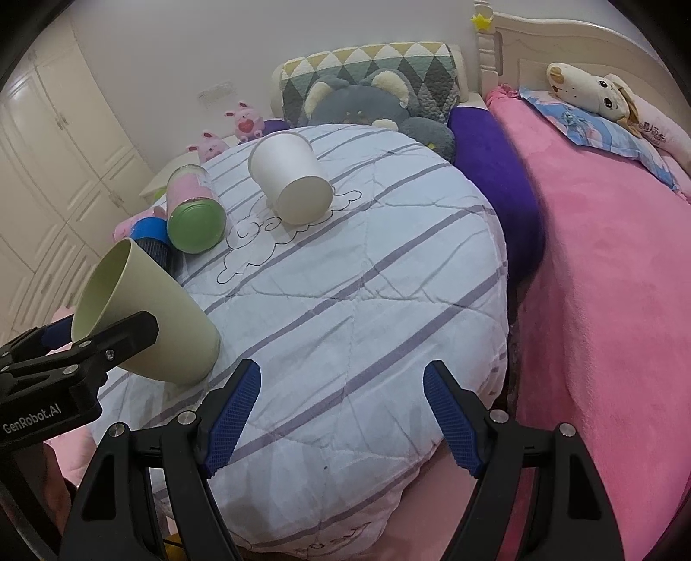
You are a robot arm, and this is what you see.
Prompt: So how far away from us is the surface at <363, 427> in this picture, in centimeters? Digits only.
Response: 13.5

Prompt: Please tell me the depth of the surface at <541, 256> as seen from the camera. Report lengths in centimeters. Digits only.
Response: 41.5

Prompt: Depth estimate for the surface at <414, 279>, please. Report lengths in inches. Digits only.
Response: 7.0

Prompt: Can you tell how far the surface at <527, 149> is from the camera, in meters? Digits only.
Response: 0.470

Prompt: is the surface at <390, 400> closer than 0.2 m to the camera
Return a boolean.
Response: true

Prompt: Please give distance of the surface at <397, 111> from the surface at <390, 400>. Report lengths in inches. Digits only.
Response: 32.2

